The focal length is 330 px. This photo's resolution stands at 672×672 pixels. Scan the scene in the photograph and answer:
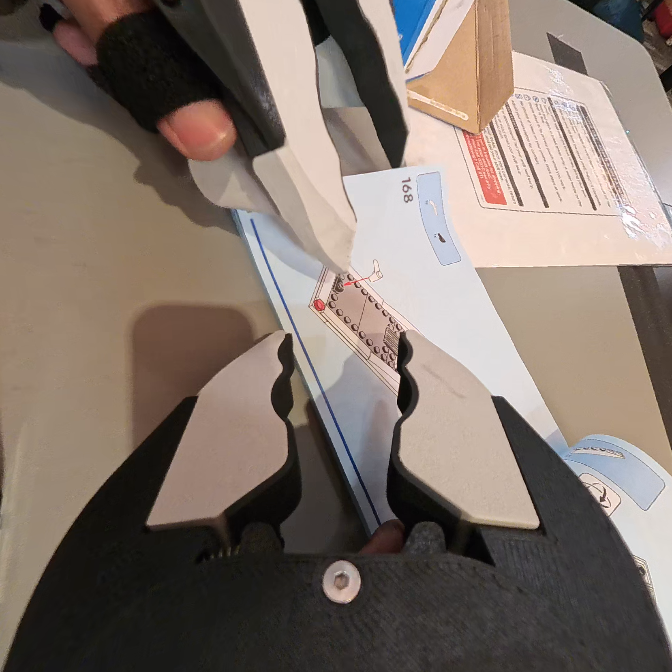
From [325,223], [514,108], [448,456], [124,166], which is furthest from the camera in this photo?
[514,108]

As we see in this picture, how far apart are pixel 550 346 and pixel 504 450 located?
0.168m

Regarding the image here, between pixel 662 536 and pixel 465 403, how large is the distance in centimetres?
12.1

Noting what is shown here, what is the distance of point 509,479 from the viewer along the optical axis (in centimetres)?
6.6

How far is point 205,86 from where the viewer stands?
97mm

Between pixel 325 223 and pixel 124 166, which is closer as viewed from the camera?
pixel 325 223

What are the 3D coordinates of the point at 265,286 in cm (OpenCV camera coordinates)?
(-3.2, -2.2, 15.7)

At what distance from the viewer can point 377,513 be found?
0.135 m

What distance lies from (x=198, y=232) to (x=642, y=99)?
516 millimetres

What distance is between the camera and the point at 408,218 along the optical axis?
0.655 ft

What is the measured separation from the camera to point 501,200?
23.9cm

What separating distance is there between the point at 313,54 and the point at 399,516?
132 millimetres

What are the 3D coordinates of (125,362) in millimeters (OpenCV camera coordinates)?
(-82, 11, 132)

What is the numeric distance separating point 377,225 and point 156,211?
111 millimetres

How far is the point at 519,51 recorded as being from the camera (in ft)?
1.039

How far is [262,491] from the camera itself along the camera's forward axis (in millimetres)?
66

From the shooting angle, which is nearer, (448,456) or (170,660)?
(170,660)

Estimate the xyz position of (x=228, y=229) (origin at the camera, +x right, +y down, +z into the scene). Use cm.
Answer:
(-5.1, -5.1, 16.5)

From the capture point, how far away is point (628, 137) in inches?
13.16

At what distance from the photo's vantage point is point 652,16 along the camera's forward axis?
10.287 ft

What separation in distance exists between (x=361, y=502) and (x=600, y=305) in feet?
0.753

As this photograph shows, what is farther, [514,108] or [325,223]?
[514,108]

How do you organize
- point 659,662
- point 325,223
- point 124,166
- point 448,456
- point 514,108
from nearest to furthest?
point 659,662 → point 448,456 → point 325,223 → point 124,166 → point 514,108
